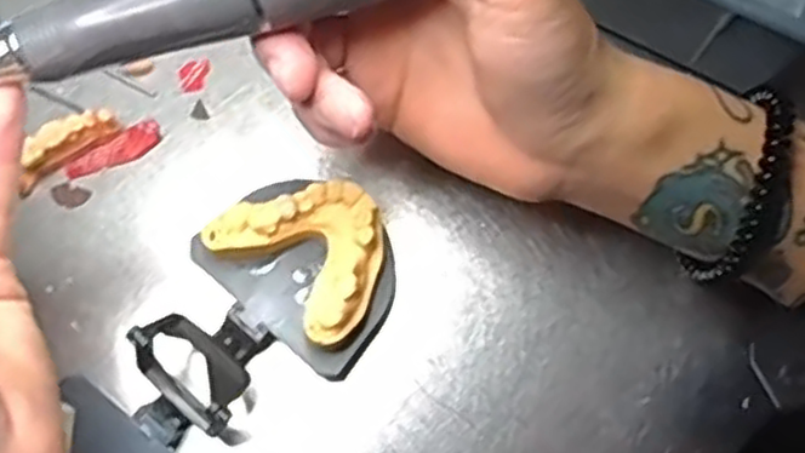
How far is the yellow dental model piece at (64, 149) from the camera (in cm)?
32.8
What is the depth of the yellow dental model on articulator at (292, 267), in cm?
30.5
